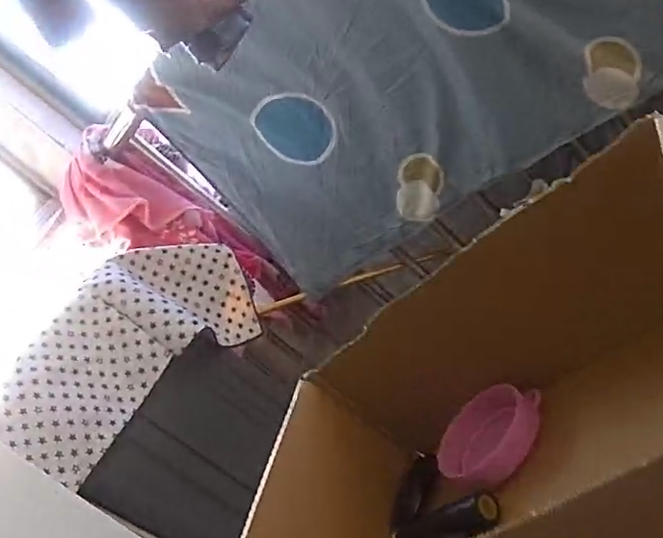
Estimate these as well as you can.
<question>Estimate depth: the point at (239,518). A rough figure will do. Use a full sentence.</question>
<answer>The point at (239,518) appears at a camera distance of 1.27 m.</answer>
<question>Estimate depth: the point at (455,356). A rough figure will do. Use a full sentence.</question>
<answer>The point at (455,356) appears at a camera distance of 0.44 m.</answer>
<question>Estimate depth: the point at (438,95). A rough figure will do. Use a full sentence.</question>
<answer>The point at (438,95) appears at a camera distance of 1.59 m.</answer>
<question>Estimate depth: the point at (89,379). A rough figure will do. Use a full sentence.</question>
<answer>The point at (89,379) appears at a camera distance of 1.21 m.</answer>
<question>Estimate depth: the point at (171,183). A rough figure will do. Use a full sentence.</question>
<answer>The point at (171,183) appears at a camera distance of 1.99 m.</answer>
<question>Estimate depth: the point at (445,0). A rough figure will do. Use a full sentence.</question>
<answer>The point at (445,0) appears at a camera distance of 1.46 m.</answer>
